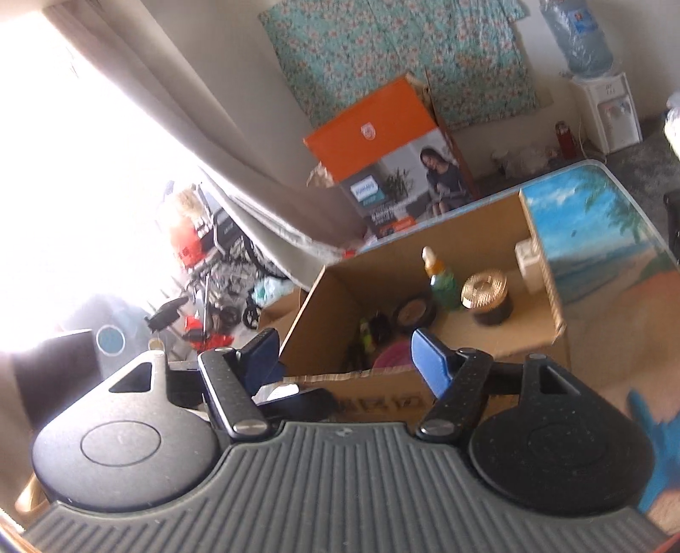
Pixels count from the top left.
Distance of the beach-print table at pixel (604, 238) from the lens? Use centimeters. I'd say 34cm.
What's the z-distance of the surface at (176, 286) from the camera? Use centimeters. 227cm.
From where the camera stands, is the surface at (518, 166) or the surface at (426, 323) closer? That would be the surface at (426, 323).
